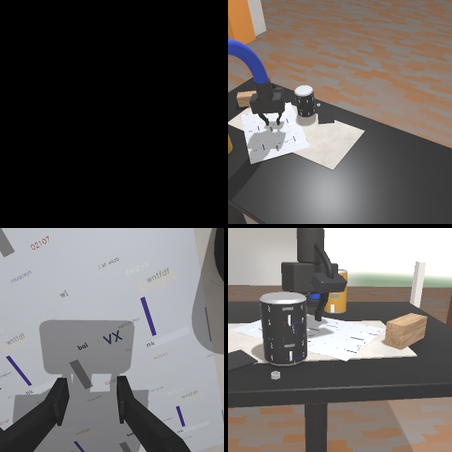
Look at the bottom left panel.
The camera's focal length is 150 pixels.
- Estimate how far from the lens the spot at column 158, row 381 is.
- 0.134 m.
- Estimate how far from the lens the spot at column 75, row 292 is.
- 0.100 m.
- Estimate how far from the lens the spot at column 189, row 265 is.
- 0.100 m.
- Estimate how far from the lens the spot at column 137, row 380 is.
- 0.132 m.
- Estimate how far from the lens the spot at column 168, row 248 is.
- 0.095 m.
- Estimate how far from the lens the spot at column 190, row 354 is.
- 0.126 m.
